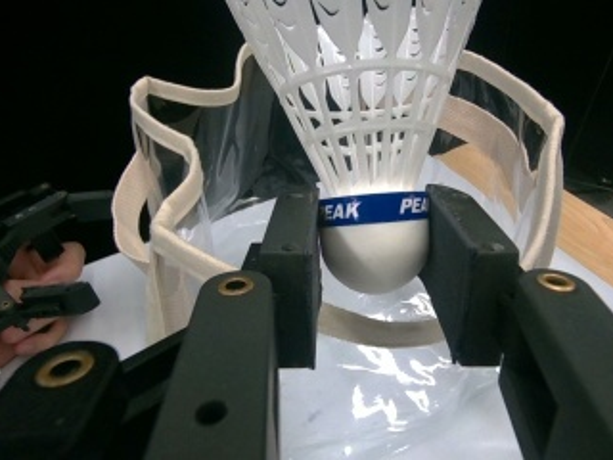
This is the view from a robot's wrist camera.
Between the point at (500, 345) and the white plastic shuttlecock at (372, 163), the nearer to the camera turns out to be the point at (500, 345).
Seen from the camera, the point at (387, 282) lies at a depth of 9 centimeters.
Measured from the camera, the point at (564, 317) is 6 centimeters away.
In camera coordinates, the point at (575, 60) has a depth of 113 centimeters.
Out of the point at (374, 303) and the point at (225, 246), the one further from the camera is the point at (225, 246).
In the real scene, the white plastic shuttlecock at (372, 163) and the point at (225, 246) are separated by 38 centimeters, point to point.
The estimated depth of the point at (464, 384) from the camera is 30 centimeters.
